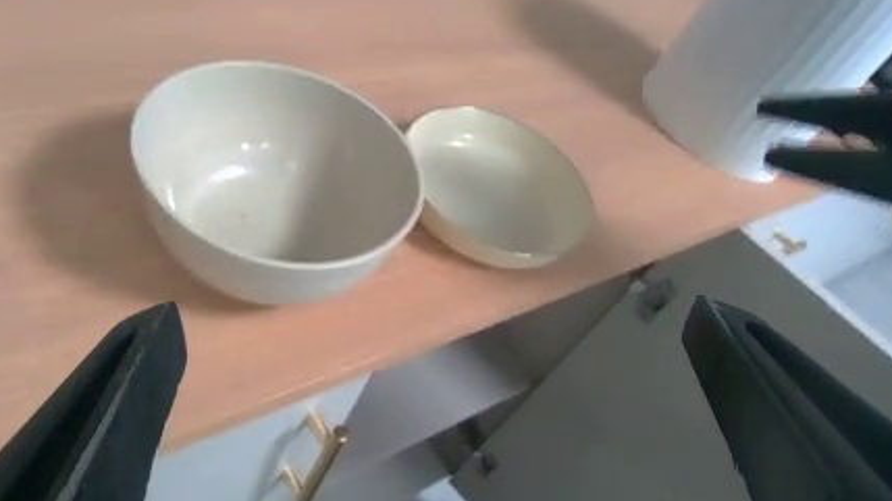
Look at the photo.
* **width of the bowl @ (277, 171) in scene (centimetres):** 13.7
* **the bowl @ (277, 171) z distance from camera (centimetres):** 39.9
